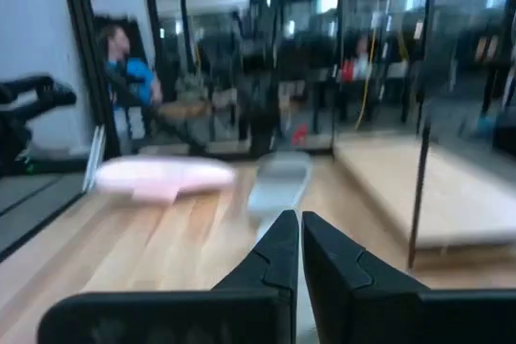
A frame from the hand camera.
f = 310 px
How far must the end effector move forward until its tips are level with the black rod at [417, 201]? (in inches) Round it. 8
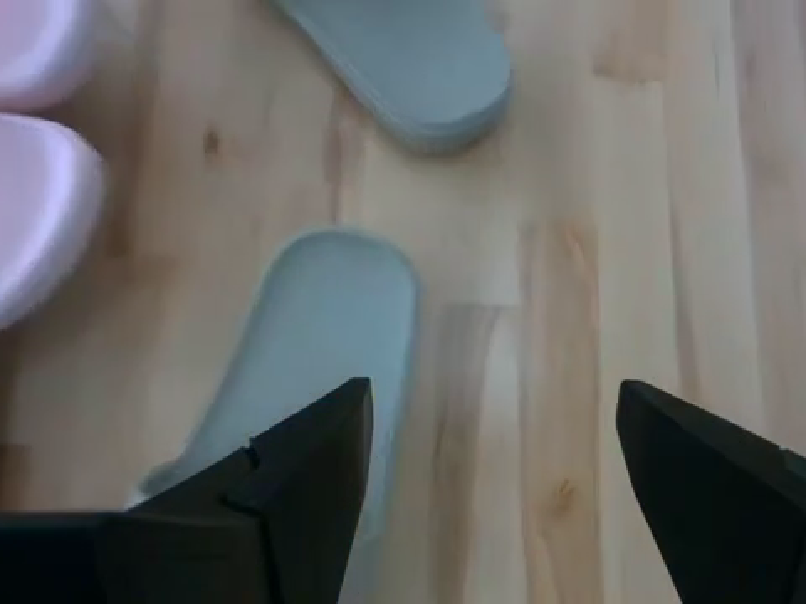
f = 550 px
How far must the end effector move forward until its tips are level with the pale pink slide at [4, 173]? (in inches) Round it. 5
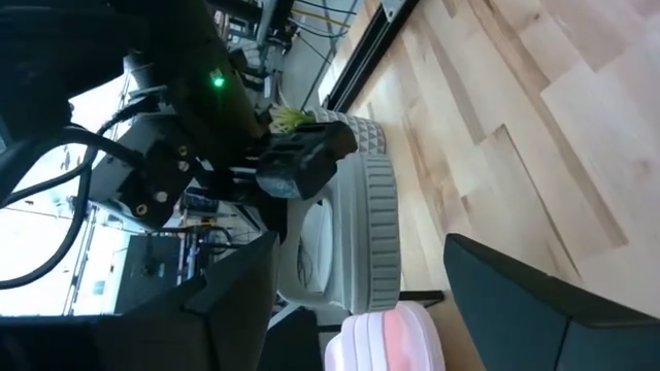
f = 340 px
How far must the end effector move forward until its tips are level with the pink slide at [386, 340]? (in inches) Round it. 7
